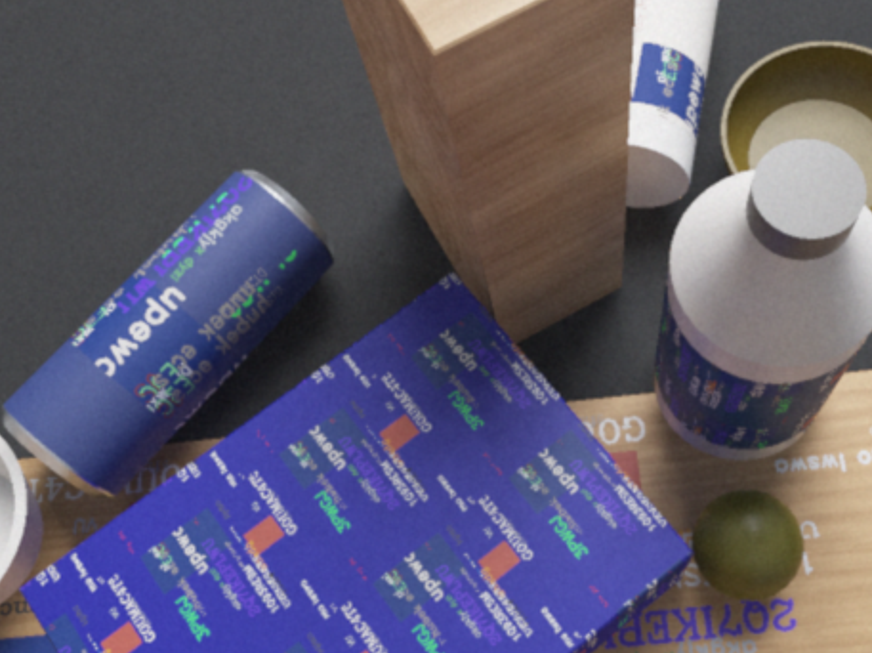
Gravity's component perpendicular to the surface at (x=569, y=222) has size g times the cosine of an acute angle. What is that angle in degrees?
90

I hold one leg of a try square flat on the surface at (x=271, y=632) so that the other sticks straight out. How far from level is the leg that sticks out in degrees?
90

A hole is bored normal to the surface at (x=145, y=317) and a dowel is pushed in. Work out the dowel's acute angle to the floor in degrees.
84

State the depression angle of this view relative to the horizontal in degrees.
66

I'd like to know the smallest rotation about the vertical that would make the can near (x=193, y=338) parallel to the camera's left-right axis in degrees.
49

